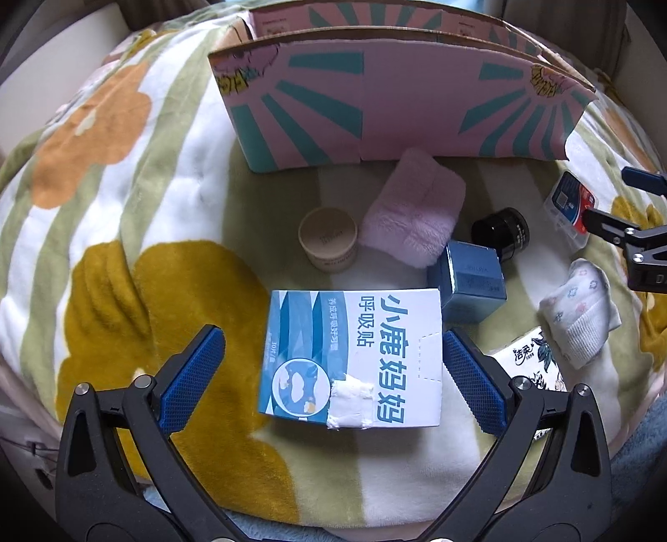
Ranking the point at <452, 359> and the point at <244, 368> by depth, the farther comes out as the point at <244, 368>.
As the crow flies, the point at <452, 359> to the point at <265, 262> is 12.3 centimetres.
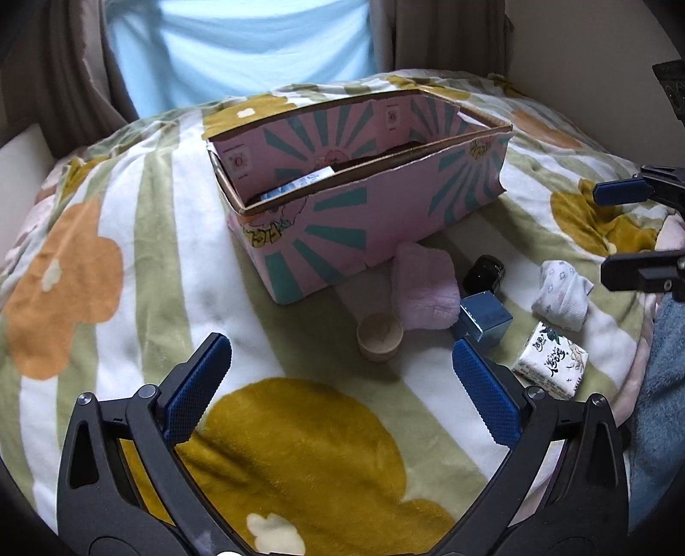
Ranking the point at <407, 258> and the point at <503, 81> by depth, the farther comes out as the point at <503, 81>.
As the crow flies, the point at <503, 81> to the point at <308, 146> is 112.7 centimetres.
